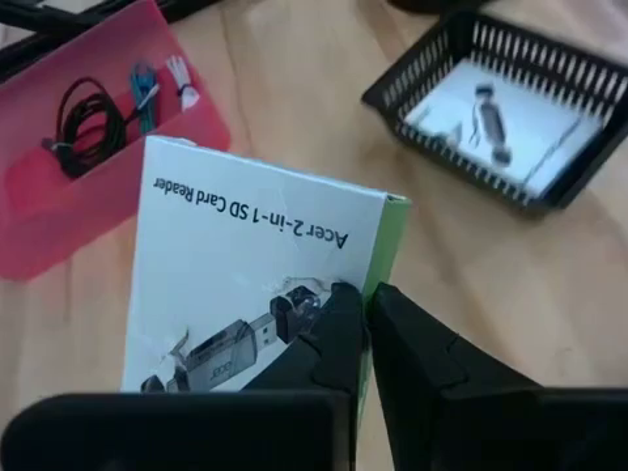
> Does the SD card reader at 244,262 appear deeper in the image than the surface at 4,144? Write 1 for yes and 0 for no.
0
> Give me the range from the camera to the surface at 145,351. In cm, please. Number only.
13.4
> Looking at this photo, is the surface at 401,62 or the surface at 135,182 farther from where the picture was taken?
surface at 135,182
